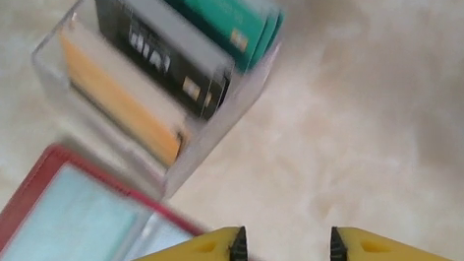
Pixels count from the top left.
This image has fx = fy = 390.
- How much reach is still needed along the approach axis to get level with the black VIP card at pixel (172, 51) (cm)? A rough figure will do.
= 13
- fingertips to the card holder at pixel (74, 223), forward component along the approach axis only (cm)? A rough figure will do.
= 11
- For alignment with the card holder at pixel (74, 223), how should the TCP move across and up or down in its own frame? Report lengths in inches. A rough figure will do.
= 5 to the left, 4 down
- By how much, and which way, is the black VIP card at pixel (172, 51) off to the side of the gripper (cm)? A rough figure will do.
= 6 to the left
